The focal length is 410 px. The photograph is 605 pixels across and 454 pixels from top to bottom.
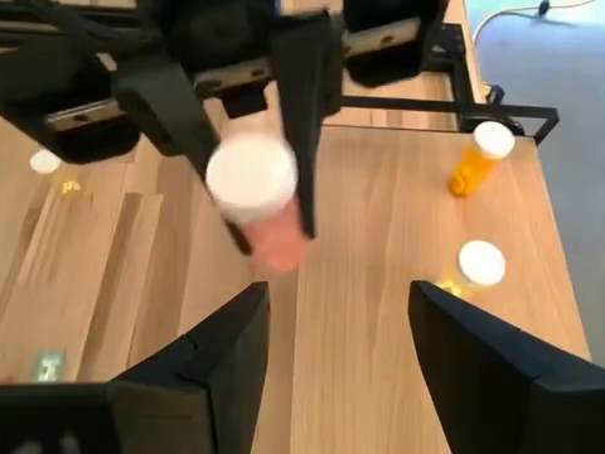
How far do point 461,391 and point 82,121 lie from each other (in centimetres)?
19.8

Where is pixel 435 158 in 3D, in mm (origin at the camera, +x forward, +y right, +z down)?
(335, 109, -56)

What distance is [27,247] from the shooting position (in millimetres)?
445

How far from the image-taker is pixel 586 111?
172.1 cm

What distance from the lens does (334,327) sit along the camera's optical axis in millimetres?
271

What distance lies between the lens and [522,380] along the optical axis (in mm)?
60

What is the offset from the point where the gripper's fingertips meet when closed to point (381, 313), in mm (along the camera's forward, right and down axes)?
(167, 41, 40)

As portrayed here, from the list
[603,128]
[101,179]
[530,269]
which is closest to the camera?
[530,269]

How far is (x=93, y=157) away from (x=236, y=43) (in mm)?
101

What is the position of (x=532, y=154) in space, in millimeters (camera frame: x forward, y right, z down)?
(339, 193, -61)

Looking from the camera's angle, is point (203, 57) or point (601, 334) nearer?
point (203, 57)

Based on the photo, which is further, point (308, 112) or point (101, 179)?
point (101, 179)

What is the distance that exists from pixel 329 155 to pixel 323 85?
0.147m

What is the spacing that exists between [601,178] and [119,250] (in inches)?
70.16

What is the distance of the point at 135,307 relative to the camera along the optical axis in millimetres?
420

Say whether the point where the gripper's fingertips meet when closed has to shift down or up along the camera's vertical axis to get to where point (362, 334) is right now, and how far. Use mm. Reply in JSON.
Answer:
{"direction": "down", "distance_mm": 52}

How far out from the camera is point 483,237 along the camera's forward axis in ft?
0.997

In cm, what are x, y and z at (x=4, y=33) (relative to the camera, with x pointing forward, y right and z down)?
(57.0, -41.5, -26.9)

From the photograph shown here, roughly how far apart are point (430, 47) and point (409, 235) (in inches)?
5.36

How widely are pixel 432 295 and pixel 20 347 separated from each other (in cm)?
44.2

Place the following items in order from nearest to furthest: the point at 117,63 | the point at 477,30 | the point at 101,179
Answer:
the point at 117,63, the point at 101,179, the point at 477,30

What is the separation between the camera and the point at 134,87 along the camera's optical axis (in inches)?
6.72

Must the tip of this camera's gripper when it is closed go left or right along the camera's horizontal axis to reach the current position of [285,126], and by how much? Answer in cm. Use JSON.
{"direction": "left", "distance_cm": 2.0}

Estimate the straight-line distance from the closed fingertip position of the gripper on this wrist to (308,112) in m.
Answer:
0.097

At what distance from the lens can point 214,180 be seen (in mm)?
122

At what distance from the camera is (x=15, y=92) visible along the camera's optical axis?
17.0cm
